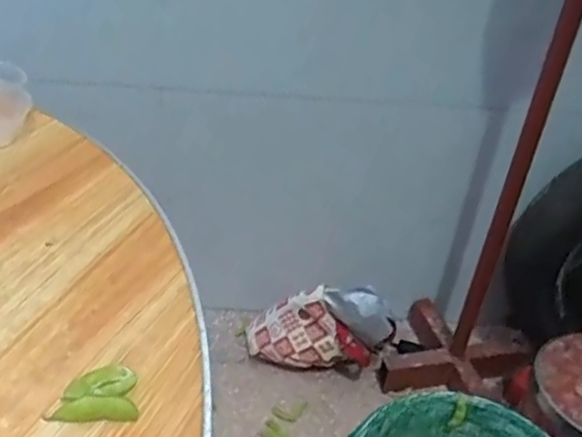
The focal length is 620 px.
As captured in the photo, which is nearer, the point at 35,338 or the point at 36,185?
the point at 35,338

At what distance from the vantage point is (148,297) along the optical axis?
481mm

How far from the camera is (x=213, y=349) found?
4.814 feet

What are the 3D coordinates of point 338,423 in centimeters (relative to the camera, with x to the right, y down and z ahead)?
(10.4, 45.2, 136.2)

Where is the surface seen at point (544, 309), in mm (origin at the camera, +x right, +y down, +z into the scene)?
(633, 227, 1566)

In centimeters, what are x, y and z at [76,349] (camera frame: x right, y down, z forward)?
(-15.2, 9.3, 43.1)

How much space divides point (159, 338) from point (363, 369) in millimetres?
1014

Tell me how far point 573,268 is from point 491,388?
33.5 centimetres

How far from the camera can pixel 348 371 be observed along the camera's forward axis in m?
1.409

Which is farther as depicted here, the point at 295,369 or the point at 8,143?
the point at 295,369

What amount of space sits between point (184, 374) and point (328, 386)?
1027mm

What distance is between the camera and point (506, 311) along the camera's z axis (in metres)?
1.597

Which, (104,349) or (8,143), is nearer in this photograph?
(104,349)

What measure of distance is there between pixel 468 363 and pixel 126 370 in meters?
1.120

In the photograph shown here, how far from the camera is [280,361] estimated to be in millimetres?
1372

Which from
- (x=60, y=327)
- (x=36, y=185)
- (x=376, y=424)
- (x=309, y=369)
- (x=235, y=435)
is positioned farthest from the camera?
(x=309, y=369)

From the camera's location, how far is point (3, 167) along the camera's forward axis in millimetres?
624

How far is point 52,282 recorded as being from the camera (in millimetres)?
484

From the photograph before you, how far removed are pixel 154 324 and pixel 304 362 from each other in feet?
3.098

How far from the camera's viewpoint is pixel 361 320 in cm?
129.5

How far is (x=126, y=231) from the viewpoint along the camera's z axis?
54.3cm

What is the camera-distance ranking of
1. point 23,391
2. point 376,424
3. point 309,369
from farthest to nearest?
point 309,369
point 376,424
point 23,391

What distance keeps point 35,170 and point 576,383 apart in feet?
2.994
